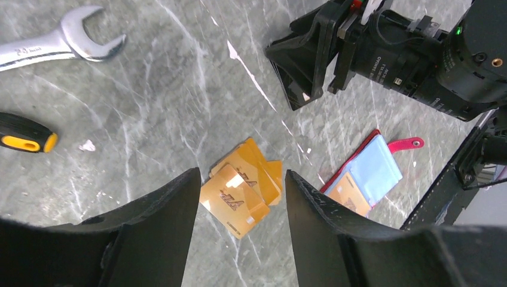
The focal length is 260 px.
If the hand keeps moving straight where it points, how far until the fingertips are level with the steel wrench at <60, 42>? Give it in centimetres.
12.3
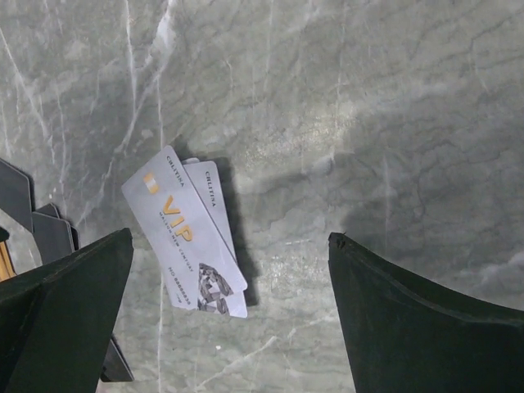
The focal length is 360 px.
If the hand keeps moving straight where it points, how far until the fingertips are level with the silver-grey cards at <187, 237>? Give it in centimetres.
2.7
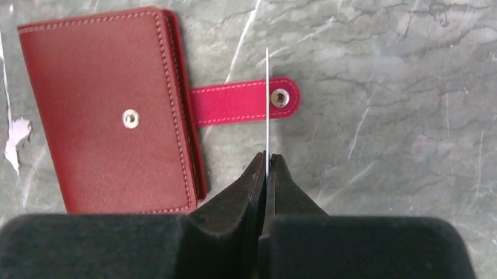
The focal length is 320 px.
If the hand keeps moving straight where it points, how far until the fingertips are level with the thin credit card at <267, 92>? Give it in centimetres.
3.8
